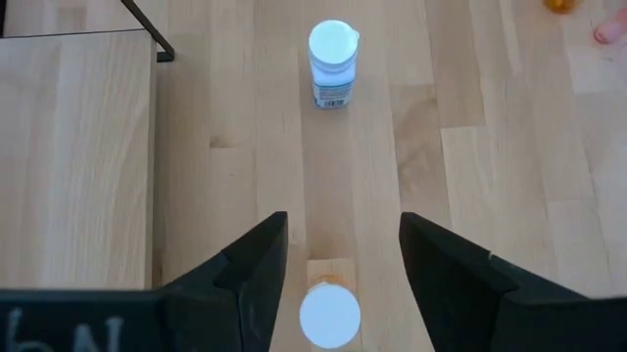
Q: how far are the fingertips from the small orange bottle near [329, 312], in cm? Around 14.9 centimeters.
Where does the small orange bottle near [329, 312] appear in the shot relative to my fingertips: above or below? Below.
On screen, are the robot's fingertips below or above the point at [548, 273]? Above.
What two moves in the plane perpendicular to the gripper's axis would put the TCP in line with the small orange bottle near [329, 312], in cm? Right 0.1 centimeters, down 12.0 centimeters.
